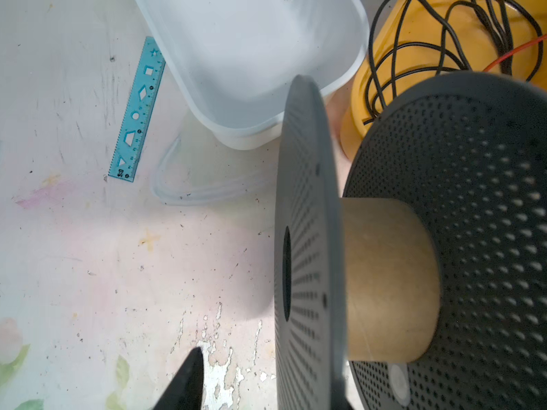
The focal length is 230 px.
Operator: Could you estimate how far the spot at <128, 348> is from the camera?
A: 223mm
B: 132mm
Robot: A
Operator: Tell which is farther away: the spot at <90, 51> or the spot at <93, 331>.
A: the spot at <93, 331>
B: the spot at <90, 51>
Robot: B
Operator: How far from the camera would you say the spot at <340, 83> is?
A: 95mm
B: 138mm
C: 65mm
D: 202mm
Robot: D
